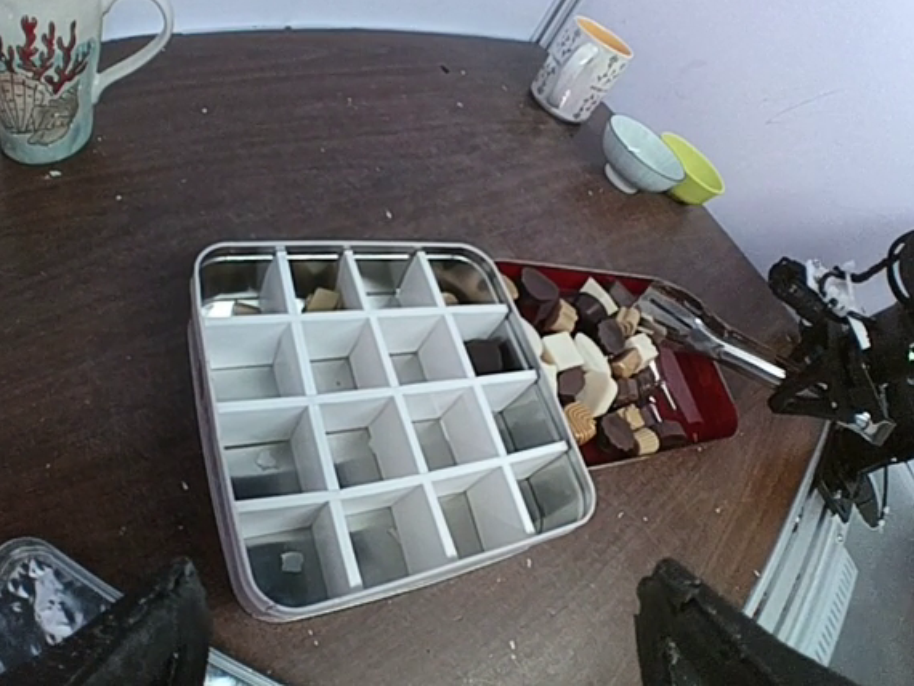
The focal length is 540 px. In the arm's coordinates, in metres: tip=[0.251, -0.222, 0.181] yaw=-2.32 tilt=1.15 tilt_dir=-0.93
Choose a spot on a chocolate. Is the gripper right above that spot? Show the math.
Chocolate: at (608, 332)
Going straight down, the gripper lands at: (285, 643)
Gap right in the picture ≈ 0.213 m
Gap up in the picture ≈ 0.228 m
Picture right, in the arm's axes = (cos(yaw), sin(yaw)) = (cos(-2.32), sin(-2.32)) = (-0.681, -0.732)
Picture up, in the arm's axes = (-sin(yaw), cos(yaw)) = (0.732, -0.681)
Move = gap right × picture right + gap up × picture up = 0.213 × (-0.681, -0.732) + 0.228 × (0.732, -0.681) = (0.022, -0.311) m
New position = tip + move = (0.251, -0.222) + (0.022, -0.311) = (0.273, -0.533) m
Length of the move = √(0.022² + (-0.311)²) = 0.312 m
Lined up (within 0.02 m)? 0.312 ≥ 0.02, so no
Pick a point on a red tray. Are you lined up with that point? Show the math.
Red tray: at (704, 409)
Going straight down, the gripper lands at: (285, 643)
Gap right in the picture ≈ 0.337 m
Gap up in the picture ≈ 0.193 m
Picture right, in the arm's axes = (cos(yaw), sin(yaw)) = (cos(-2.32), sin(-2.32)) = (-0.681, -0.732)
Picture up, in the arm's axes = (-sin(yaw), cos(yaw)) = (0.732, -0.681)
Move = gap right × picture right + gap up × picture up = 0.337 × (-0.681, -0.732) + 0.193 × (0.732, -0.681) = (-0.088, -0.378) m
New position = tip + move = (0.251, -0.222) + (-0.088, -0.378) = (0.163, -0.600) m
Length of the move = √((-0.088)² + (-0.378)²) = 0.388 m
Lined up (within 0.02 m)? 0.388 ≥ 0.02, so no
